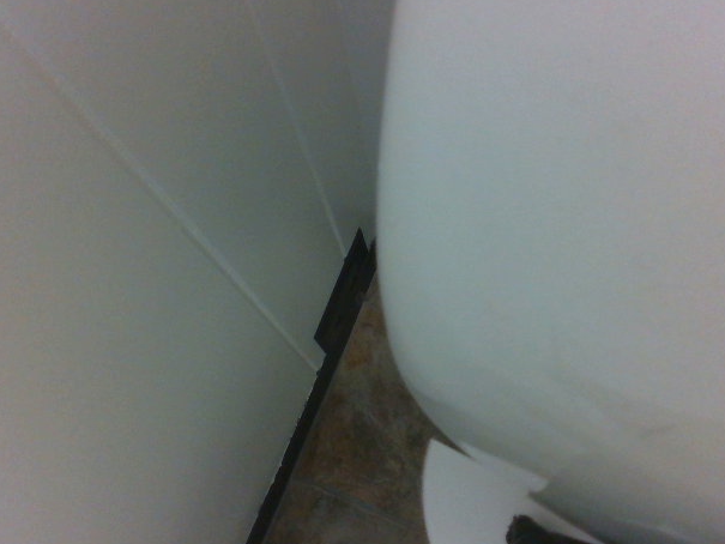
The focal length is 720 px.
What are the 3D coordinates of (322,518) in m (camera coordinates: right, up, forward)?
(-0.041, -0.253, 0.750)

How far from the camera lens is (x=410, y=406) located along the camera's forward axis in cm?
77.8

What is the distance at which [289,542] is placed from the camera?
0.746 m

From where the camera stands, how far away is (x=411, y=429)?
0.770 meters

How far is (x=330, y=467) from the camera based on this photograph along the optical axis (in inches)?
30.09

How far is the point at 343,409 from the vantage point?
0.782 meters

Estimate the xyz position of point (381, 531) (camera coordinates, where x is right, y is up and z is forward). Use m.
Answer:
(0.019, -0.263, 0.743)

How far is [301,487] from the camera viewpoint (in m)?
0.759

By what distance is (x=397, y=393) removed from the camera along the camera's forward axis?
783 mm

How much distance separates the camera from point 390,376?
31.08 inches

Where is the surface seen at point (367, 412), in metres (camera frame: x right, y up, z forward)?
(0.005, -0.151, 0.779)

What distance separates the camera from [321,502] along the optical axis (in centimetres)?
75.5
